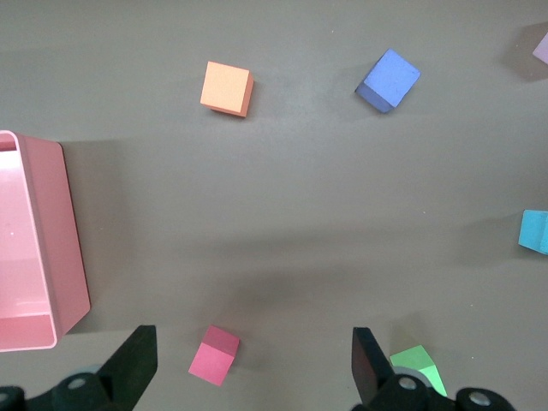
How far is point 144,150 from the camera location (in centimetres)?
54.3

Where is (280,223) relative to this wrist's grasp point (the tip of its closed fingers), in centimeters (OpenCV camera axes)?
(1.7, -3.8, 39.0)

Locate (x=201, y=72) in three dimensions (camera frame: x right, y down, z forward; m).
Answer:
(-0.119, -0.217, 0.523)

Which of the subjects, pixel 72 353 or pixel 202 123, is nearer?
pixel 202 123

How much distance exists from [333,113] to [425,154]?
16.2 cm

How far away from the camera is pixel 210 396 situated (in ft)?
1.98

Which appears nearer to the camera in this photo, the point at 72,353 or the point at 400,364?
the point at 400,364

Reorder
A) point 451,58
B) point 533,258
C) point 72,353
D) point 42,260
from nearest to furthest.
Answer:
1. point 42,260
2. point 451,58
3. point 533,258
4. point 72,353

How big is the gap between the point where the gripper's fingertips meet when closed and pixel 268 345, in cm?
45.9

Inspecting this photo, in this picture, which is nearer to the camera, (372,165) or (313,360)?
(372,165)

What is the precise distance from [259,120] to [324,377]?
46.2cm

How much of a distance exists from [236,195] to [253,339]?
0.26 m

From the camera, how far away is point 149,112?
53.4 cm

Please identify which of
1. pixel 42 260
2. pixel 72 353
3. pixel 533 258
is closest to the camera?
pixel 42 260

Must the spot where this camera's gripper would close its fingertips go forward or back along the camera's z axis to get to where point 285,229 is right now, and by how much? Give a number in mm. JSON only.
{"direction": "forward", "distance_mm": 391}

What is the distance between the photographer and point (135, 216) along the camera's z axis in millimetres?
560

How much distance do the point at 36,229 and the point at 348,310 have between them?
0.50 metres

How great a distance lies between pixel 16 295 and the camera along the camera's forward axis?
0.58 m

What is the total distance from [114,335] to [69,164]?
12.15 inches

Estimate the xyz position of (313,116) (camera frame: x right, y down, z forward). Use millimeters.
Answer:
(59, -148, 528)

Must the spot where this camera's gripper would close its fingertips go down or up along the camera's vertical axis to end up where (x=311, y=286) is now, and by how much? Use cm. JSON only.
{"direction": "down", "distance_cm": 7.0}

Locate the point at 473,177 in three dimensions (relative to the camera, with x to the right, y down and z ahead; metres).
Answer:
(0.320, -0.051, 0.534)

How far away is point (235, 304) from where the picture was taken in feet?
1.89

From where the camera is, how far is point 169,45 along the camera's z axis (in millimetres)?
518

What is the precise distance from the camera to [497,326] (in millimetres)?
569

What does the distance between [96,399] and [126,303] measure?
544 mm

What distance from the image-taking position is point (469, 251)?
1.810ft
